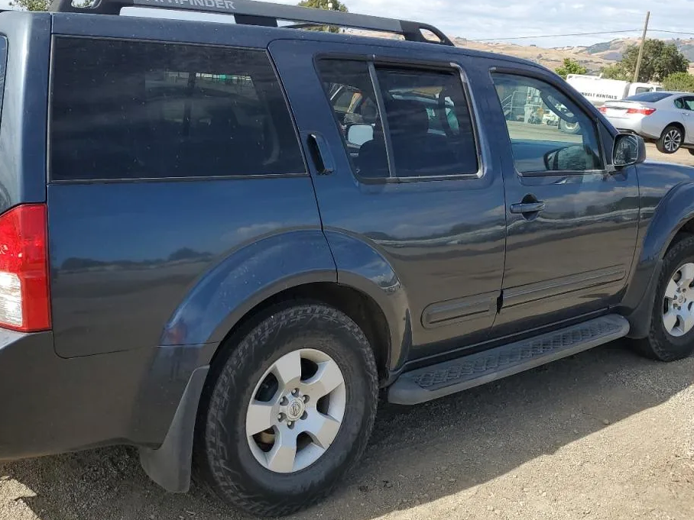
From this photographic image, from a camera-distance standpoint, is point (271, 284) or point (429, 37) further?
point (429, 37)

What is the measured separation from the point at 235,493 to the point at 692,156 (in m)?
20.2

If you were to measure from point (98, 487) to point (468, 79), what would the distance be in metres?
2.53

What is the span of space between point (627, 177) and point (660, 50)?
74.5 metres

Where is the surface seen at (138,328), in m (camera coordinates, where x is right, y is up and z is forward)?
(-0.70, -0.23, 2.62)

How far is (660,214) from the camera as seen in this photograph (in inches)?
186

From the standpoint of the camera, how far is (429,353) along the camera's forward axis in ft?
12.2

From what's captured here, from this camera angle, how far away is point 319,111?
3.20 meters

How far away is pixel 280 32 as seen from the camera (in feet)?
10.4

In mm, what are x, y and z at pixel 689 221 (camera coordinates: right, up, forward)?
(2180, 244, 5024)

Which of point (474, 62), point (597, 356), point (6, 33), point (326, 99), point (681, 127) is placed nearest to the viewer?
point (6, 33)

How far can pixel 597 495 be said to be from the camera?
11.3ft

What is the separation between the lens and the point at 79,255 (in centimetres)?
247

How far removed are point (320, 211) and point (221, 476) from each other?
1.08 meters

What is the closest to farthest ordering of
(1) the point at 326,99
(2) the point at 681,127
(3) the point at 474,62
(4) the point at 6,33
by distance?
(4) the point at 6,33
(1) the point at 326,99
(3) the point at 474,62
(2) the point at 681,127

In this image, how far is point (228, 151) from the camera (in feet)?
9.50

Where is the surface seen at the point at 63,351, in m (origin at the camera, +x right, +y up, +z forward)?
(-0.92, -0.30, 2.50)

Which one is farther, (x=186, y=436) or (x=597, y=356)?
(x=597, y=356)

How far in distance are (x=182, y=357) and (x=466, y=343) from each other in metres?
1.66

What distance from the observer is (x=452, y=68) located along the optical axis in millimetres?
3805

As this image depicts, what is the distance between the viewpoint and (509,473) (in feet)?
11.8

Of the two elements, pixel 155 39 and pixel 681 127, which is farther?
pixel 681 127

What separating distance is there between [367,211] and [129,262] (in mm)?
1068
